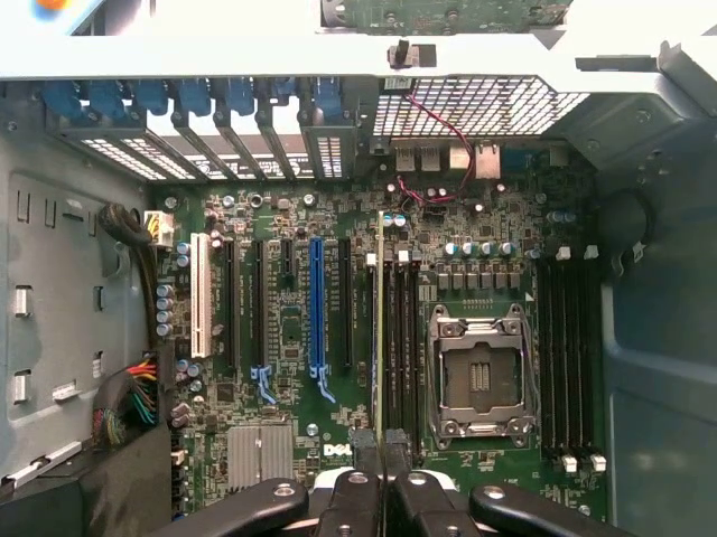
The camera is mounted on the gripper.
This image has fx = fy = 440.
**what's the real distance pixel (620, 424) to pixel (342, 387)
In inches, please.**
7.7 in

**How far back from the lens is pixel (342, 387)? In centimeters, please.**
31.6 cm

